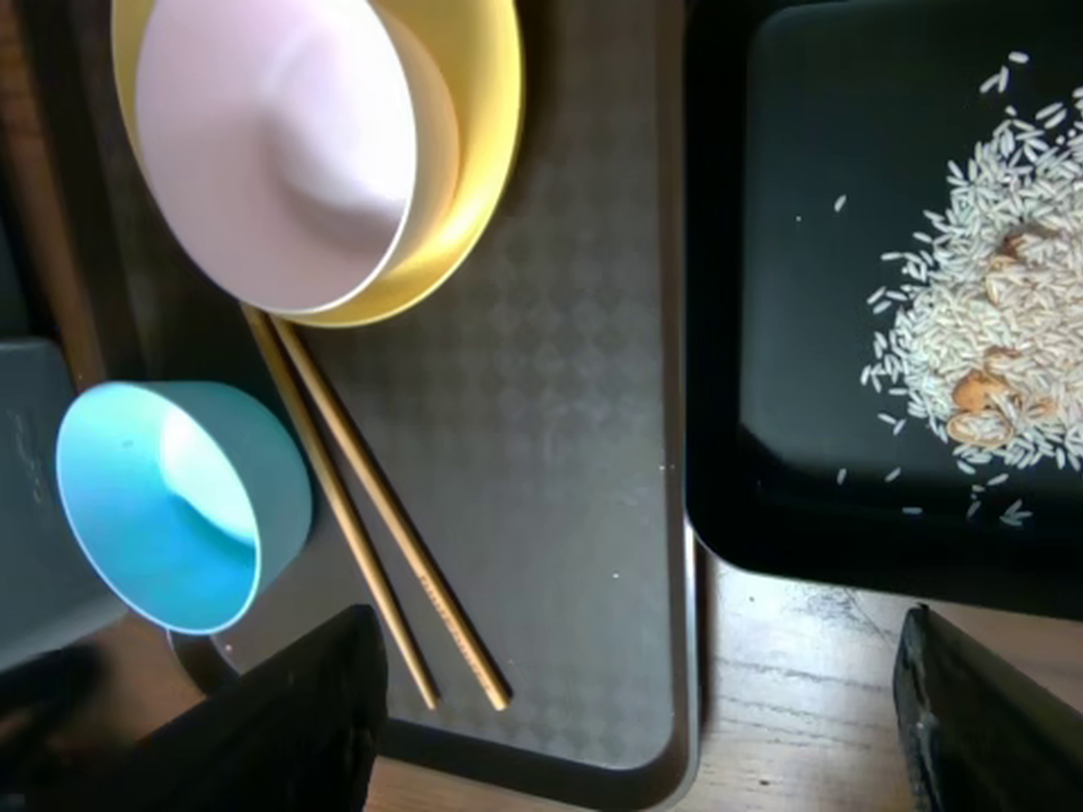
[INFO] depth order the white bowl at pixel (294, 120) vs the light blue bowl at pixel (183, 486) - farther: the light blue bowl
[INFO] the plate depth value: 10.0 inches
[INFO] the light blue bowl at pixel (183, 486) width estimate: 4.6 inches
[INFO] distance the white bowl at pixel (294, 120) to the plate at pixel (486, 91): 3.6 inches
